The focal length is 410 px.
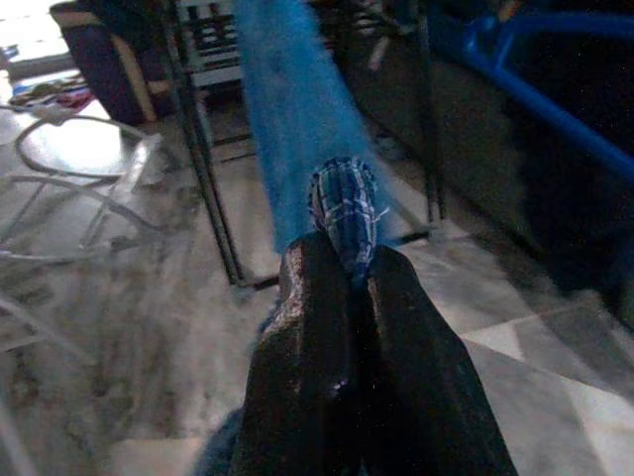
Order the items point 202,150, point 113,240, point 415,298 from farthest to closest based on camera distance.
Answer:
point 113,240 > point 202,150 > point 415,298

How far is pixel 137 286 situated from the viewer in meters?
1.041

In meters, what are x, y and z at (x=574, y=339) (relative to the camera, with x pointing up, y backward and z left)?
(-0.228, -0.881, -0.563)

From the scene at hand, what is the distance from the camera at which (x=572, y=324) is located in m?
0.905

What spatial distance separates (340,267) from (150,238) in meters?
1.182

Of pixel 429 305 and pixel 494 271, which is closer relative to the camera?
pixel 429 305

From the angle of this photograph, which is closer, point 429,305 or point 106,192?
point 429,305

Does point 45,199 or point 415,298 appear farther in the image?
point 45,199

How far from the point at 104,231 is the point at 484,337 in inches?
42.33

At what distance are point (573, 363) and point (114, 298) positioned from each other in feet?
3.532

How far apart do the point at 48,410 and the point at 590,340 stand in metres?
1.173

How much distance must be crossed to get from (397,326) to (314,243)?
2.7cm

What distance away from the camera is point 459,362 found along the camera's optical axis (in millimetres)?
62

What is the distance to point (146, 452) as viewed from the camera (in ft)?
2.519

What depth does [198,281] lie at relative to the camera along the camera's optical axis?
1.047 meters

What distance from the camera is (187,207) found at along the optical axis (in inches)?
49.63

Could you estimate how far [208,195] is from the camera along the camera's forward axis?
0.862m

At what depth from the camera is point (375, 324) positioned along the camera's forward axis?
0.065 metres

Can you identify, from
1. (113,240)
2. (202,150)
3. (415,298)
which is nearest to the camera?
(415,298)

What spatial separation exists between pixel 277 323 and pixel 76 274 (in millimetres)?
1204

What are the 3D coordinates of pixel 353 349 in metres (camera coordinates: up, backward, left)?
(-0.017, -0.061, -0.005)

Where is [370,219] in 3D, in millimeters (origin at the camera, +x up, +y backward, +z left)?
(3, -81, -10)

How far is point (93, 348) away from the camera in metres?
0.919
